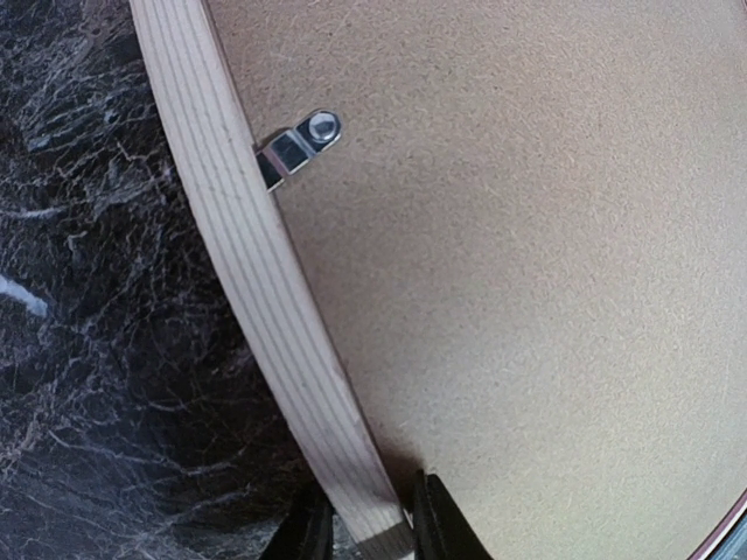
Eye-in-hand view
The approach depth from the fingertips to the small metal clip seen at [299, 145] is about 29 millimetres.
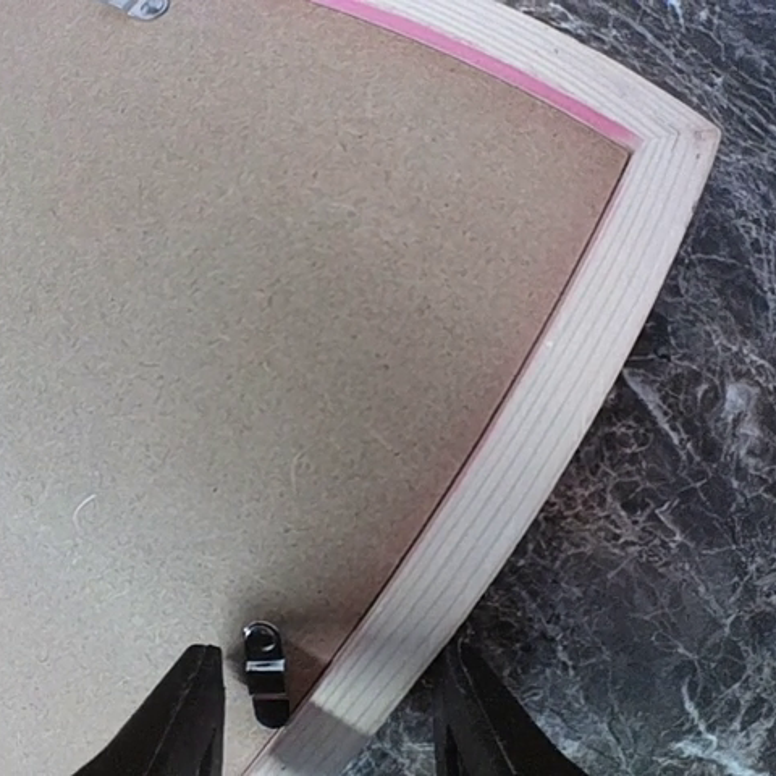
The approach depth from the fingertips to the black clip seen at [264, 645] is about 7 millimetres.
